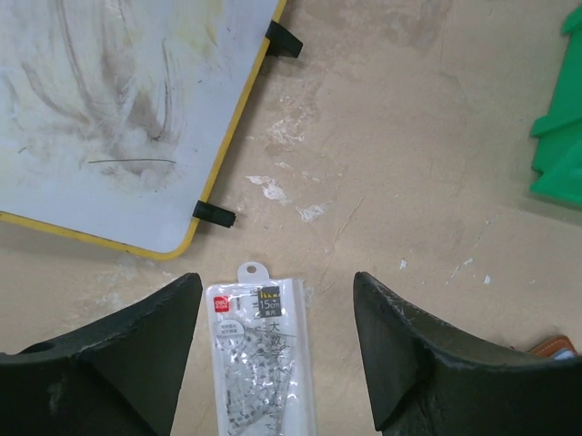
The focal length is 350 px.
Tell me how far it is between the spot at column 565, row 193 and the yellow-edged whiteboard at column 118, row 109. A rough figure will do.
32cm
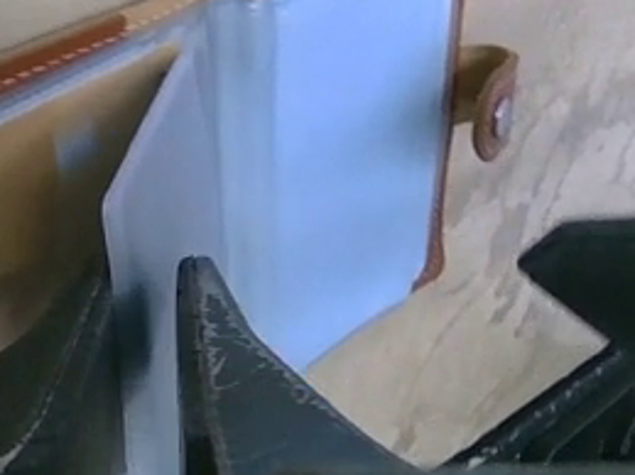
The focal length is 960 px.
Tell me how far it is between the golden tan credit card at column 30, row 165 and the spot at column 623, row 236. A rough figure will do.
10cm
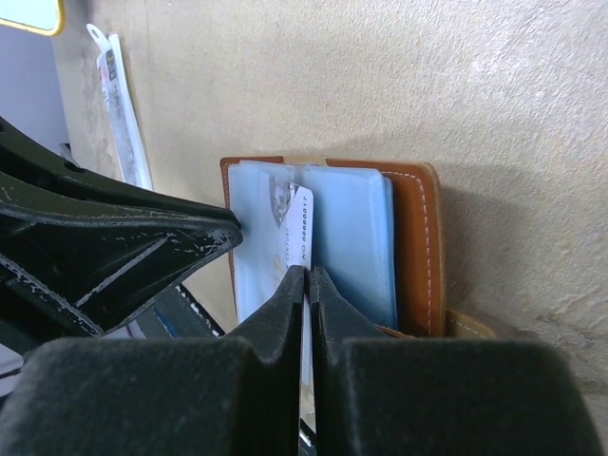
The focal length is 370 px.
Tell me how far it is between the holder at column 417, row 238 and the spot at column 84, row 272. A rough figure will do.
14cm
